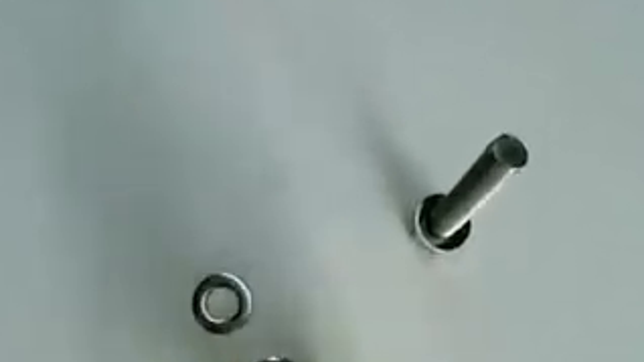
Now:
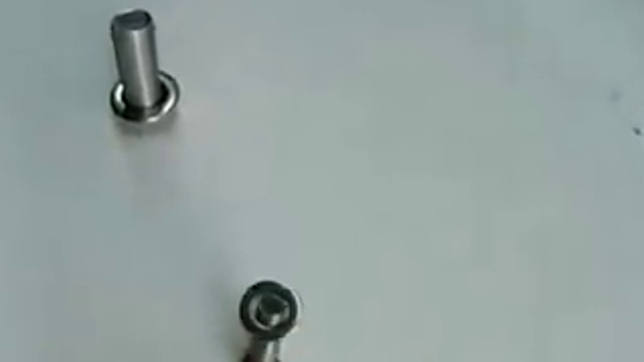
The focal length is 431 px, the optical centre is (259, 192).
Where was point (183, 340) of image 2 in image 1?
[332, 181]
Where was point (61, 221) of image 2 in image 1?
[165, 71]
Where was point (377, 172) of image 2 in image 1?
[505, 10]
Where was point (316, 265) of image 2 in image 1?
[469, 94]
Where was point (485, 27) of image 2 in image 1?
out of view
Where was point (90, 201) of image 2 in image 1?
[198, 47]
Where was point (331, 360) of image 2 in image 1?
[504, 197]
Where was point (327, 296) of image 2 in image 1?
[486, 125]
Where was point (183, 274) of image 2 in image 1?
[322, 107]
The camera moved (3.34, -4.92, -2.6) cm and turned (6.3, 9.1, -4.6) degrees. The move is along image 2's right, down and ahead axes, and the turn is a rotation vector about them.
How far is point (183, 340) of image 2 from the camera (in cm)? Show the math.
Match in image 1: (332, 181)
Lens distortion: too large to triangulate
Estimated depth ≈ 17.3 cm
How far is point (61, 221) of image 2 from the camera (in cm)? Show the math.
Match in image 1: (165, 71)
Lens distortion: too large to triangulate
Estimated depth ≈ 19.1 cm
